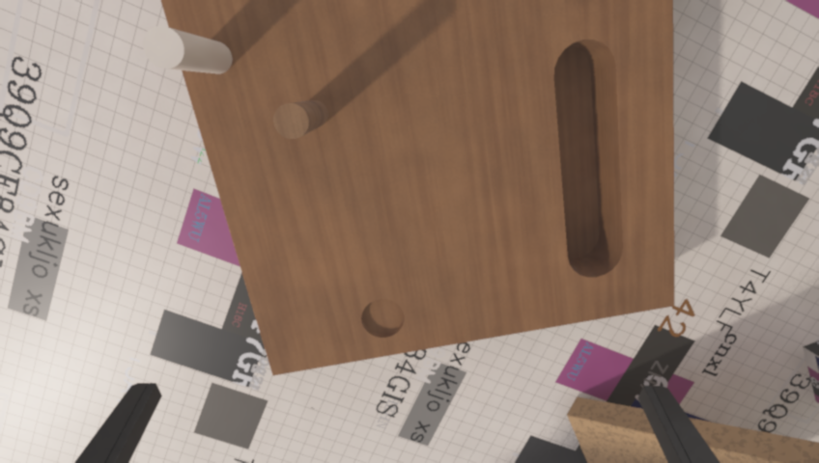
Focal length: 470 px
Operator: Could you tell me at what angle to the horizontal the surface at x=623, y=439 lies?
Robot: 45 degrees
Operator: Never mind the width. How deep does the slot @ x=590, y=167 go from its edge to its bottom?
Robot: 27 mm
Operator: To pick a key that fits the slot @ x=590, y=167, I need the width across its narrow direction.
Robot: 27 mm
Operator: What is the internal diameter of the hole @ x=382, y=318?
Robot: 22 mm
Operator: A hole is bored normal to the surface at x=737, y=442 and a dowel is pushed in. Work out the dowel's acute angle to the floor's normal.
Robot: 90 degrees
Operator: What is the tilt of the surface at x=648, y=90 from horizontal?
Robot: 0 degrees
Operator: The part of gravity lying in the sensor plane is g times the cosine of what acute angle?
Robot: 73 degrees
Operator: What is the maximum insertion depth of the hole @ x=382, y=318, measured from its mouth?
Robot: 4 mm
